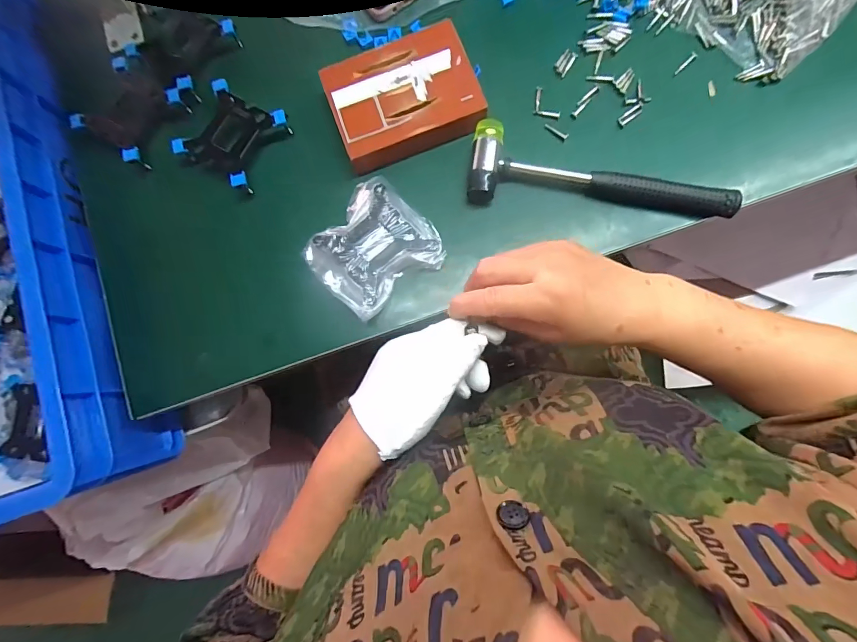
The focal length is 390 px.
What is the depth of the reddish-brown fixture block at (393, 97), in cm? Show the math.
Edges: (335, 124), (473, 69)
Physical size: about 14.5 cm
Size in pixels = sqrt((473 - 335)^2 + (124 - 69)^2) = 149 px
Depth = focal length * physical size / size in pixels = 390 * 14.5 / 149 = 38.0 cm
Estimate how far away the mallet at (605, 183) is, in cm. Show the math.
Edges: (474, 134), (739, 210)
Physical size: about 25.5 cm
Size in pixels = sqrt((739 - 474)^2 + (210 - 134)^2) = 276 px
Depth = focal length * physical size / size in pixels = 390 * 25.5 / 276 = 36.0 cm
